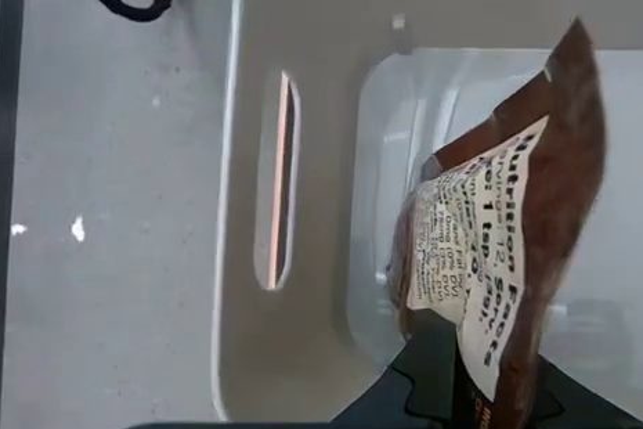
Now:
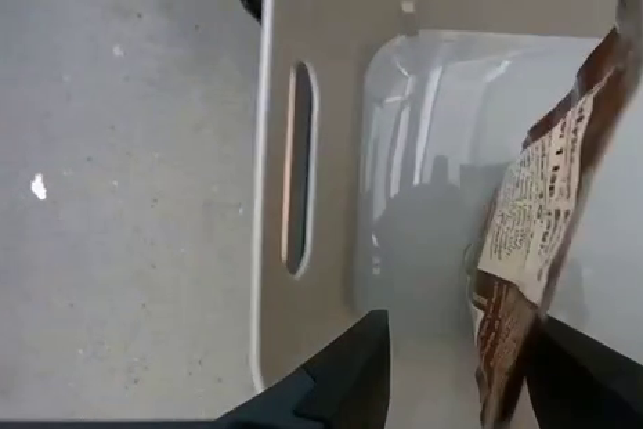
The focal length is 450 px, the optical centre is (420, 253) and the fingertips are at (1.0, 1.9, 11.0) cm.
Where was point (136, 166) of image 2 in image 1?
[164, 206]
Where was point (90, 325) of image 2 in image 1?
[116, 365]
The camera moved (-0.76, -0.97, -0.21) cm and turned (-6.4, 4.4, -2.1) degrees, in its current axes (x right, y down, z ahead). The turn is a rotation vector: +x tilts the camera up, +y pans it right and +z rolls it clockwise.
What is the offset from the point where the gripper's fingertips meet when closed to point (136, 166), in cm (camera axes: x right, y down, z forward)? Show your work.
Match in image 1: (164, 206)
Lens distortion: small
Corrected for the turn = (164, 206) rotated by (6.4, -4.4, 2.1) degrees = (113, 140)
Parallax in y = 140 − 166 = -26 px
Pixels from centre = 140 − 253 = -113 px
Depth = (focal length × move down − pixels from centre × move ahead) / parallax = (450 × (-0.97) − (-113) × (-0.21)) / (-26) = (-436.5 − 23.73) / (-26) = -460.23 / (-26) = 17.7 cm
Right of the camera ≈ -11.3 cm
Down from the camera ≈ -3.5 cm
Offset = (right, down, depth) − fingertips = (-11.3, -3.5, 17.7) − (1.0, 1.9, 11.0) = (-12.3, -5.4, 6.7) cm
Between the fingers? no
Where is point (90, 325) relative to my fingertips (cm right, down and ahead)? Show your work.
Match in image 1: (116, 365)
Lens distortion: small
Corrected for the turn = (116, 365) rotated by (6.4, -4.4, 2.1) degrees = (67, 306)
Parallax in x = 67 − 90 = -23 px
Pixels from centre = 67 − 420 = -353 px
Depth = (focal length × move right − pixels from centre × move ahead) / parallax = (450 × (-0.76) − (-353) × (-0.21)) / (-23) = (-342 − 74.13) / (-23) = -416.13 / (-23) = 18.1 cm
Right of the camera = (x − centre x) × depth / focal length = (90 − 420) × 18.1 / 450 = -13.3 cm
Down from the camera = (y − centre y) × depth / focal length = (325 − 253) × 18.1 / 450 = 2.9 cm
Offset = (right, down, depth) − fingertips = (-13.3, 2.9, 18.1) − (1.0, 1.9, 11.0) = (-14.3, 1.0, 7.1) cm
Between the fingers? no
